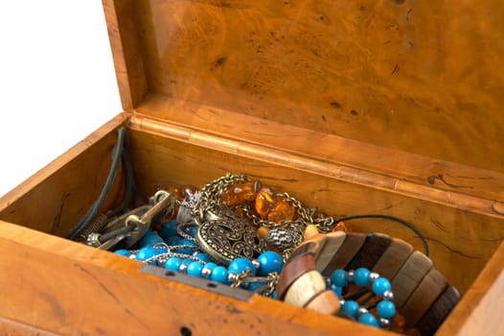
Question: How much distance separates the camera from the metal necklace chain at pixel (293, 226)?
Answer: 21.4 in

Question: I'd like the distance from the camera to the wooden block bead at pixel (423, 297).
Answer: 18.1 in

Question: Next: the beaded bracelet at pixel (377, 290) or point (368, 182), which is closer to the camera?
Answer: The beaded bracelet at pixel (377, 290)

Question: I'd like the distance from the camera to the black cord at pixel (103, 190).
Answer: 21.6 in

Question: How far back from the lens is point (164, 97)?
Answer: 23.0 in

